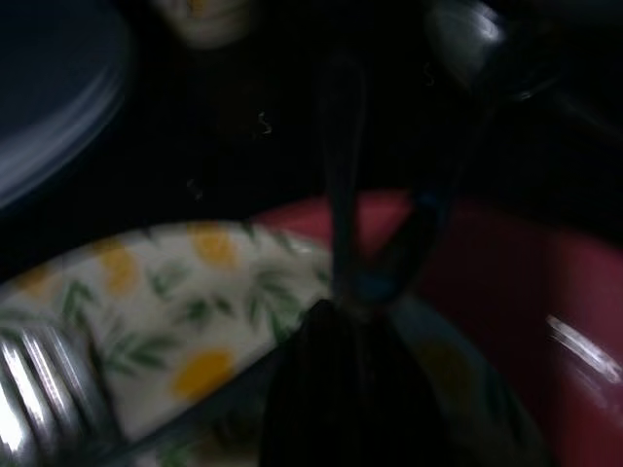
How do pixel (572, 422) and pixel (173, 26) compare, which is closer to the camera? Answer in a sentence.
When pixel (572, 422) and pixel (173, 26) are compared by distance to the camera, the closer is pixel (572, 422).
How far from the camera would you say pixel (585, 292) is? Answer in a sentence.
Pixel (585, 292) is at a depth of 10.9 centimetres.
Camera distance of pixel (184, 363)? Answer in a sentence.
Measured from the camera, pixel (184, 363) is 11.3 centimetres away.
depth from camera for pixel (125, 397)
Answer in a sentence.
The camera's distance to pixel (125, 397) comes out to 11.0 centimetres.
